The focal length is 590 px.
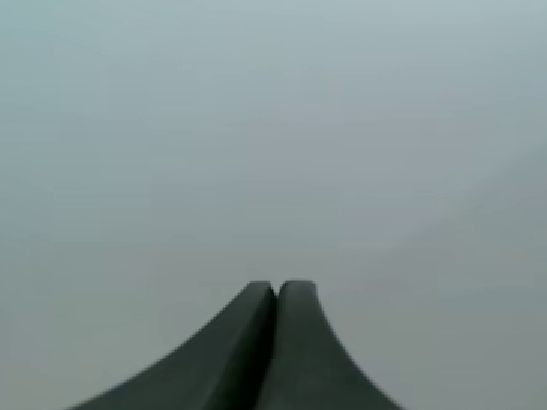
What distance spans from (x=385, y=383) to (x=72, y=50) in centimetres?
45.7

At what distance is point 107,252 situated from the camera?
0.630 meters

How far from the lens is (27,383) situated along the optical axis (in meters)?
0.685

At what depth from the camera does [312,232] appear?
579 mm

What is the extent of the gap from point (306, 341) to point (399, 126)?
1.537ft

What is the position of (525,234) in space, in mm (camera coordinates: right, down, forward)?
(239, 29, 534)

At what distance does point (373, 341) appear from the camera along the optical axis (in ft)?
1.938

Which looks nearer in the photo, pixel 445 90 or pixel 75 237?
pixel 445 90

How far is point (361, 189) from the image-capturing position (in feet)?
1.832

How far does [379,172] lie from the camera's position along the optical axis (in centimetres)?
55.1

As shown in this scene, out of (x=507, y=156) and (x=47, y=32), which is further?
(x=47, y=32)

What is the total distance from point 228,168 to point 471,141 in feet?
0.773

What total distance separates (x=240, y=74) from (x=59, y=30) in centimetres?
18.8

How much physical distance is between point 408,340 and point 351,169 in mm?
181

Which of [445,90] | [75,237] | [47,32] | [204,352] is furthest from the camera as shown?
[75,237]

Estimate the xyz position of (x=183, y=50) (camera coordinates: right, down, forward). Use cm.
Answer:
(-8.6, -15.0, 56.6)

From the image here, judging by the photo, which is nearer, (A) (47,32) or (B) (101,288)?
(A) (47,32)

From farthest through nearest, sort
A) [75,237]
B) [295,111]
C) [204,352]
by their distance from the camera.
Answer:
[75,237]
[295,111]
[204,352]

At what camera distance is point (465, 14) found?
50.1cm

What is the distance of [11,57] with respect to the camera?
607 millimetres

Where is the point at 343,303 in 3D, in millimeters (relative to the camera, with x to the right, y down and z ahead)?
(71, 97, 588)

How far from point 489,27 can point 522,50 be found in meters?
0.036

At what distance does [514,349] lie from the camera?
562mm
